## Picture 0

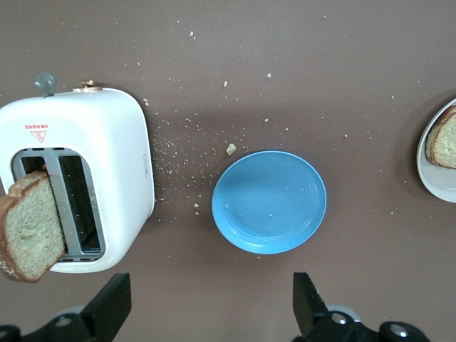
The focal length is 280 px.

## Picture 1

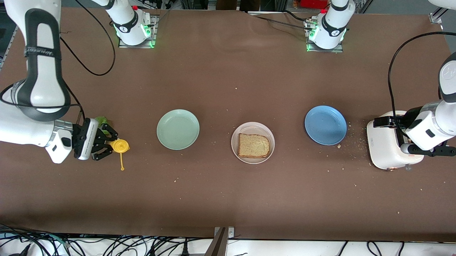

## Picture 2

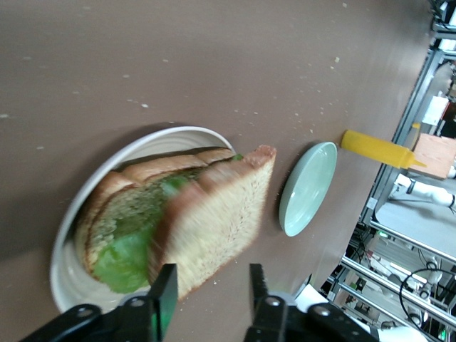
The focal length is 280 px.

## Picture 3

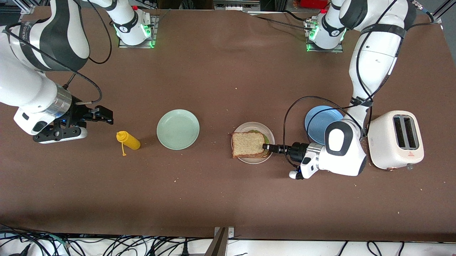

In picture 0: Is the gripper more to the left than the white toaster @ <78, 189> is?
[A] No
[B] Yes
[A]
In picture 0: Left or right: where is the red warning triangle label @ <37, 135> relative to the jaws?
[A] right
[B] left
[B]
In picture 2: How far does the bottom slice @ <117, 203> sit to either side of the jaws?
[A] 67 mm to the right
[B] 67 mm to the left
[B]
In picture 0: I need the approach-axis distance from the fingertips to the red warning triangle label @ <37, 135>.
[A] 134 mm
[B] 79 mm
[A]
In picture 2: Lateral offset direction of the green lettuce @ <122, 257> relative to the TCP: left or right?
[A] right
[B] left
[B]
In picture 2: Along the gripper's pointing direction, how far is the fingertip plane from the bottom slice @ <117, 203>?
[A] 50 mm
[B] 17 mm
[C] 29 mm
[C]
